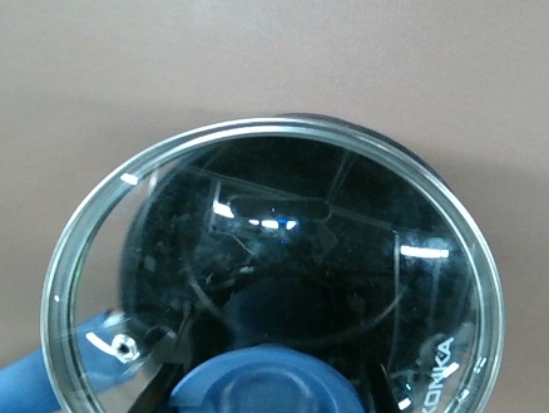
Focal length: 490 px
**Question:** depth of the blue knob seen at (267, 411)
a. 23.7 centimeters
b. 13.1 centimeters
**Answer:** b. 13.1 centimeters

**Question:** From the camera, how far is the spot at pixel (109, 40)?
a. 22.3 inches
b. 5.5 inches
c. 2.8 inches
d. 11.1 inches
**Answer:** d. 11.1 inches

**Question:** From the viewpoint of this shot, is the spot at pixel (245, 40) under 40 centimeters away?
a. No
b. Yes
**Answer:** b. Yes

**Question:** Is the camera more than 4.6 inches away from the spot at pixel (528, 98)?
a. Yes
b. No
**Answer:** a. Yes

